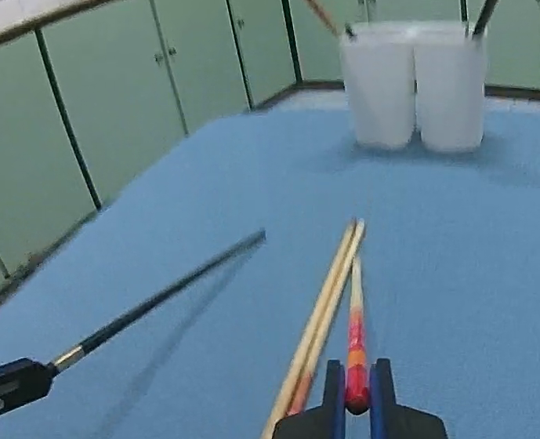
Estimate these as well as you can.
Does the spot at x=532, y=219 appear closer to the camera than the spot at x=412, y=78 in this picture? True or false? true
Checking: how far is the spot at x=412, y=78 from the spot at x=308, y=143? 152 mm
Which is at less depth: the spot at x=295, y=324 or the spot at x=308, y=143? the spot at x=295, y=324
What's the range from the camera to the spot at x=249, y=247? 400 mm
